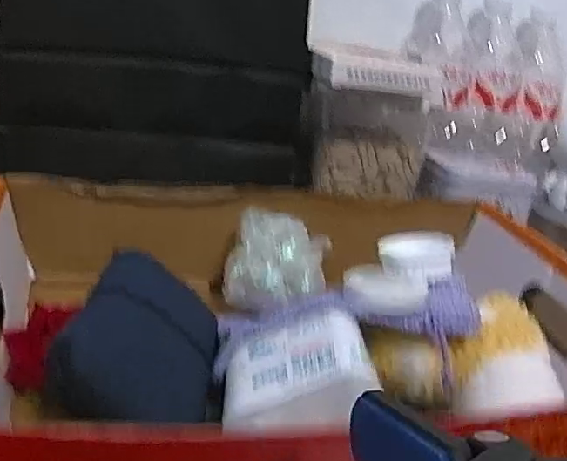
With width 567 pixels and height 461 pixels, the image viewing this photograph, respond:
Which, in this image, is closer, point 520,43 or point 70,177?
point 70,177

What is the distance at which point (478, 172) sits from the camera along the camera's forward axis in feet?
1.93

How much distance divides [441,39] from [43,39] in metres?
0.39

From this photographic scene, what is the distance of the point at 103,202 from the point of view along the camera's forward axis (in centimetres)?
37.7

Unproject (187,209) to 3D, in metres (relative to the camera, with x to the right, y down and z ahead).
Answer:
(-0.058, -0.013, 0.393)

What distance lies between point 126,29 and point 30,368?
0.32 m

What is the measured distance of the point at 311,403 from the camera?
240 millimetres

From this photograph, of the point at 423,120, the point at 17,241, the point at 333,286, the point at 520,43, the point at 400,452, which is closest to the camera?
the point at 400,452

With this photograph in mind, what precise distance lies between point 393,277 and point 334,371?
0.08 m

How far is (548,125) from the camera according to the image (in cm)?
66.8

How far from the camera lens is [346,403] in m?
0.24

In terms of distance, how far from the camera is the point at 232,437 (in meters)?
0.18

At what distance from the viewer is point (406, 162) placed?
1.878 feet

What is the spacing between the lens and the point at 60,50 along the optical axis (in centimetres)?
48.9

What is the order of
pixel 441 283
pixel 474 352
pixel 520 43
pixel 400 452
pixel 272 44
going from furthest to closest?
pixel 520 43
pixel 272 44
pixel 441 283
pixel 474 352
pixel 400 452

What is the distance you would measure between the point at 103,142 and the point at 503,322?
13.86 inches

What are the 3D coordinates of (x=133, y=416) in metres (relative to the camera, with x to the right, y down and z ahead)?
(-0.052, 0.067, 0.219)

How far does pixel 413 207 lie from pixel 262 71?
0.18 m

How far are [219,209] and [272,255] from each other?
53 millimetres

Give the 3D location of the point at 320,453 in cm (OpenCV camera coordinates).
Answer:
(1.3, 6.9, 19.4)

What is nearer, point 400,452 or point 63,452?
point 400,452

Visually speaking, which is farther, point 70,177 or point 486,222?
point 70,177

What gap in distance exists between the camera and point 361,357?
0.836ft
